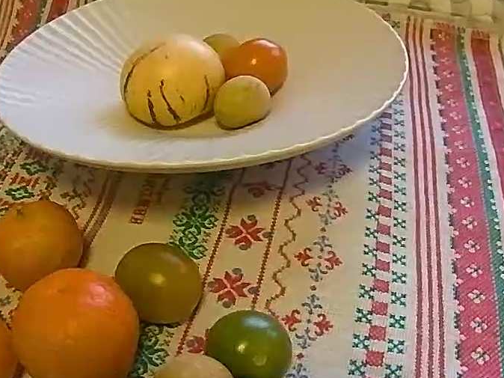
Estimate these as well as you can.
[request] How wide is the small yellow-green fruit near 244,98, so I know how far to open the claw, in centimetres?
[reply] 2.9
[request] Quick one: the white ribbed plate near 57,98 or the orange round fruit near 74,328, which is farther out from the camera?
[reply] white ribbed plate
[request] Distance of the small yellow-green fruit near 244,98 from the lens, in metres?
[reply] 0.262
